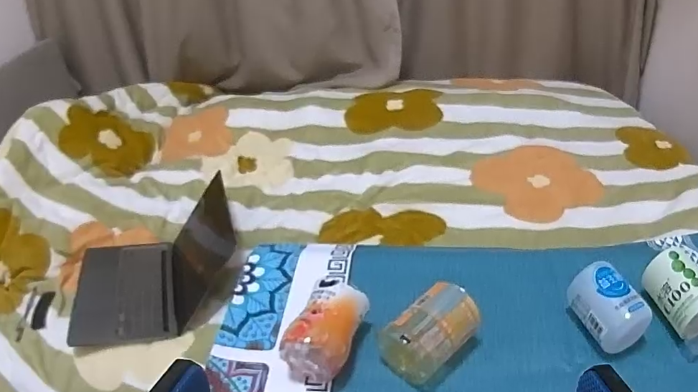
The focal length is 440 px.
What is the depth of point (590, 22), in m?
1.32
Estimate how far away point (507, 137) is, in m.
1.04
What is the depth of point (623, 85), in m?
1.37
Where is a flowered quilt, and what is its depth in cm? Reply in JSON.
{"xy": [399, 160], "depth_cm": 98.8}
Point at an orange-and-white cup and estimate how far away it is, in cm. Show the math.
Position in the image: (325, 330)
Opposite edges: (296, 317), (350, 350)
Size in the image = sqrt((350 - 296)^2 + (350 - 317)^2) = 63 px
Actual size ≈ 5.4 cm
Depth = focal length * actual size / size in the image = 440 * 5.4 / 63 = 37.7 cm
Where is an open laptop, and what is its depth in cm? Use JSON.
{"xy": [158, 274], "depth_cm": 77.1}
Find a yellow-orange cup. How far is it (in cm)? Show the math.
Position in the image: (431, 333)
Opposite edges: (392, 370), (468, 294)
Size in the image = sqrt((468 - 392)^2 + (370 - 294)^2) = 107 px
Actual size ≈ 9.4 cm
Depth = focal length * actual size / size in the image = 440 * 9.4 / 107 = 38.7 cm
